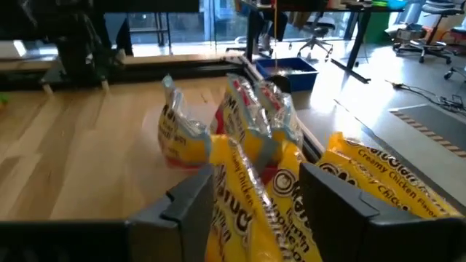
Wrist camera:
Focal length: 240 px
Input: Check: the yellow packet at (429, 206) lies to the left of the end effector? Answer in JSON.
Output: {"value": false}
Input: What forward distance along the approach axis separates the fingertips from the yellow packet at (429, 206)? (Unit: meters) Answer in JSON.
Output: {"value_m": 0.032}
